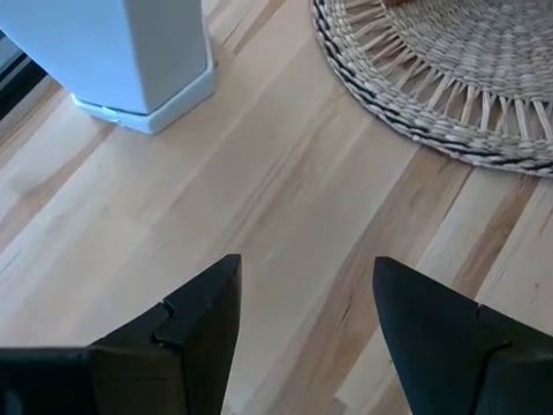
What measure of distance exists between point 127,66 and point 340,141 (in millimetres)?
164

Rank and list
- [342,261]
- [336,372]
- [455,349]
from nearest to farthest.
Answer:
[455,349]
[336,372]
[342,261]

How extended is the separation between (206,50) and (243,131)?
0.230 ft

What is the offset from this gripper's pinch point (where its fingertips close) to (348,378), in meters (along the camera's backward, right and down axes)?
(-0.134, 0.036, 0.093)

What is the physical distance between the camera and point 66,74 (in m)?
0.259

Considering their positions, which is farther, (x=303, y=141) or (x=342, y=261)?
(x=303, y=141)

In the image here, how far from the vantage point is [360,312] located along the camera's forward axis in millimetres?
256

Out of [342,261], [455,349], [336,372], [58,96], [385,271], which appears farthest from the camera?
[58,96]

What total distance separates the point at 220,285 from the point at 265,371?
0.190 meters

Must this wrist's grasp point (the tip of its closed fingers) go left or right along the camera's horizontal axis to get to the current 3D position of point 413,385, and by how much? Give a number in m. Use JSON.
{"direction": "right", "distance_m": 0.020}

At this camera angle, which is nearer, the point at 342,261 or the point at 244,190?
the point at 342,261

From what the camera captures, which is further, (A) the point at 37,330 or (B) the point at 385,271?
(A) the point at 37,330

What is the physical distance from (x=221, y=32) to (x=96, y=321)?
267mm

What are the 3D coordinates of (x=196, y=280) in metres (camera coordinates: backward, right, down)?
(-0.087, -0.019, 0.017)

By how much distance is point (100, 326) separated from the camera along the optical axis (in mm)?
267

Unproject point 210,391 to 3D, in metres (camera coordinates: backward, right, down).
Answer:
(-0.074, -0.013, 0.037)

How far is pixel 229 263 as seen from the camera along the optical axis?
0.327ft

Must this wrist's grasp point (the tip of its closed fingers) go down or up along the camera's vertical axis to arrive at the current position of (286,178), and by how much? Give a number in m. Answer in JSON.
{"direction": "up", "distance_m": 0.043}

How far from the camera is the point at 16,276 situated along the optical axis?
28.4 cm

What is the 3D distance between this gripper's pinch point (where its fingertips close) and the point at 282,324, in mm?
161

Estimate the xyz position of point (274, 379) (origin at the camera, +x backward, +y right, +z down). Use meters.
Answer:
(-0.247, -0.001, 0.115)

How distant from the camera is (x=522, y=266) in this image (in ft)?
0.846

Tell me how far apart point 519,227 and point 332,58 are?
0.656 feet

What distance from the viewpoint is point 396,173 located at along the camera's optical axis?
0.287 meters

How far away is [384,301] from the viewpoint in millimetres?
98

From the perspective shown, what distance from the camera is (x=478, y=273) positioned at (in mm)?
259

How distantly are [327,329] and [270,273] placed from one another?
5.5 centimetres
